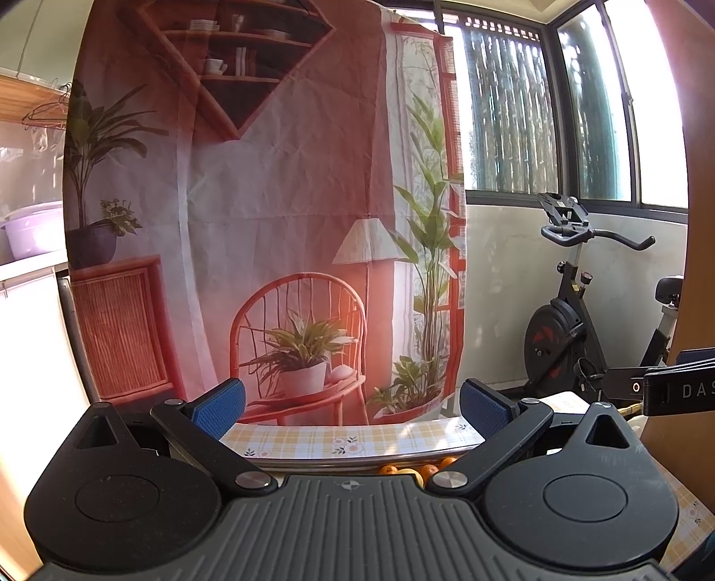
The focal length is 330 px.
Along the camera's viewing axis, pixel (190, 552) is 3.8 cm out.
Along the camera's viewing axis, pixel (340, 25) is 70.4 cm out.
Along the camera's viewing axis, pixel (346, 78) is 76.1 cm out.
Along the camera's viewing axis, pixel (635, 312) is 106.1 cm out.
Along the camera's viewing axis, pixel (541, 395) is 137.7 cm out.
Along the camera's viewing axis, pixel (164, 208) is 58.9 cm out.
